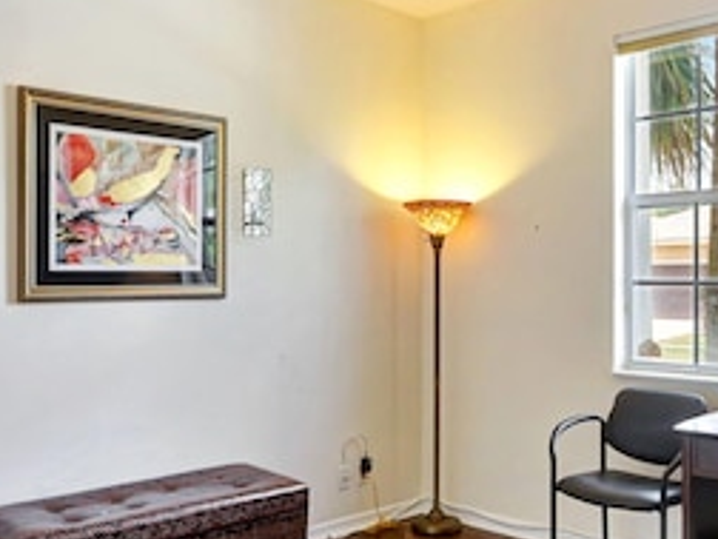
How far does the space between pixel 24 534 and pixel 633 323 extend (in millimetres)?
2677

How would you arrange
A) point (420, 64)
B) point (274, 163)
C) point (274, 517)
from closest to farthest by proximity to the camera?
point (274, 517)
point (274, 163)
point (420, 64)

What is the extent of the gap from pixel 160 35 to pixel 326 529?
238 centimetres

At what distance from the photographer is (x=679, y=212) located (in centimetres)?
374

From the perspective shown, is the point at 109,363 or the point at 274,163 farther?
the point at 274,163

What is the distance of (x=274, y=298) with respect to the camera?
3919 mm

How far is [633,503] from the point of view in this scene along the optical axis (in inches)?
121

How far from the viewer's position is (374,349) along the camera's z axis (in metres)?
4.35

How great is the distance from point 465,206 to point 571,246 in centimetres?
58

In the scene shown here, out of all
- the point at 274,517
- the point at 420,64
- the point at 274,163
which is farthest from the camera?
the point at 420,64

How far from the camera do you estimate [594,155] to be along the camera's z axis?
154 inches

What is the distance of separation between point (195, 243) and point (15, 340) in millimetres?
845

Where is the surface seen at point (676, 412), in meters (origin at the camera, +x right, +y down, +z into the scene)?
(1.31, 0.59, 3.44)

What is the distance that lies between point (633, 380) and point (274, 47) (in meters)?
2.22

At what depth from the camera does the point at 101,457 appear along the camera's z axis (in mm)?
3286

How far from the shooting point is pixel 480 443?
170 inches

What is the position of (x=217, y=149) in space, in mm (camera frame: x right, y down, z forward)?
(-608, -511, 3688)

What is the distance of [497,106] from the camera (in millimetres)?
4296

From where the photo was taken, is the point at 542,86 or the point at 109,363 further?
the point at 542,86

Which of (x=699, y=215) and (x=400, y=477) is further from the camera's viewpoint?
(x=400, y=477)

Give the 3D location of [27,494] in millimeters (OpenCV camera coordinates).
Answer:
(-1220, 832, 3079)

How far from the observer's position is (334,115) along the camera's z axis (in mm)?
4202

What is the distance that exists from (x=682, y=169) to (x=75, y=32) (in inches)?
102
